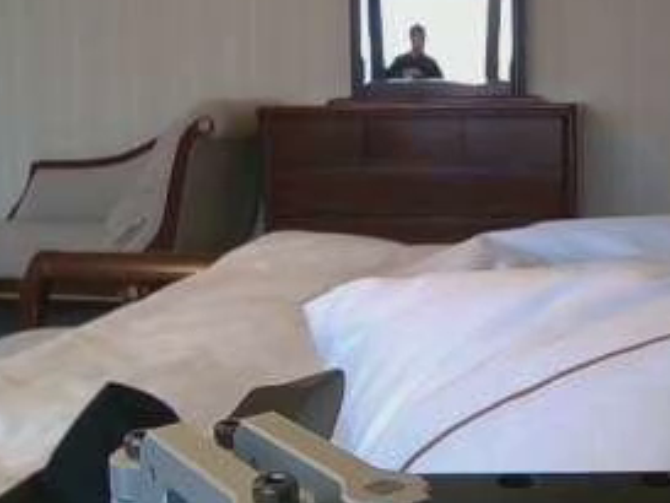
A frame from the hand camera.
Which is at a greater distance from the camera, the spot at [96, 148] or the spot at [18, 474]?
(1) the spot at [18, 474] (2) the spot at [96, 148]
(2) the spot at [96, 148]

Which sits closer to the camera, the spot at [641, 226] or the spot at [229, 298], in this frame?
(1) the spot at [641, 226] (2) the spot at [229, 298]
(1) the spot at [641, 226]

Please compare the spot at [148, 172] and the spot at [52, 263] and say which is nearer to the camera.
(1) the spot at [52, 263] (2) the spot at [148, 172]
(1) the spot at [52, 263]

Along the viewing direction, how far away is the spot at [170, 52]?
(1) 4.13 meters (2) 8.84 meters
(1) 4.13 meters

